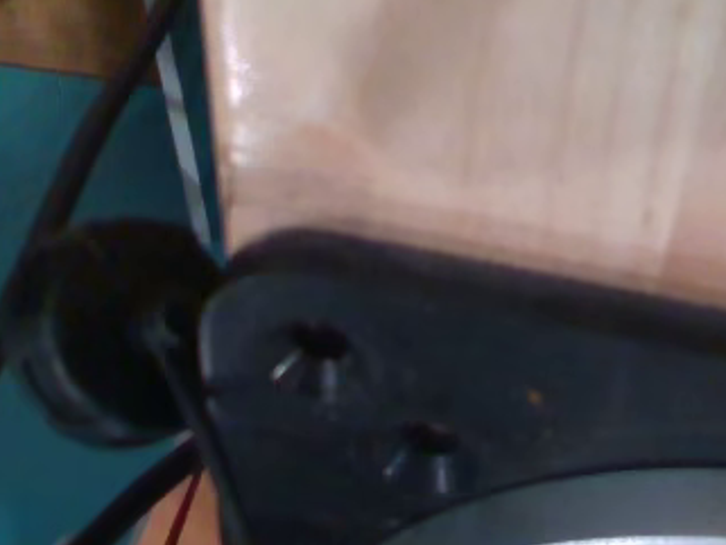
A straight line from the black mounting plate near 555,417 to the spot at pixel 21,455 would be 0.812 m long.
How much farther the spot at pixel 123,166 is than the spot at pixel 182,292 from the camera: 0.887 m.
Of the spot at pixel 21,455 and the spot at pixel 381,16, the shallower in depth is the spot at pixel 381,16.
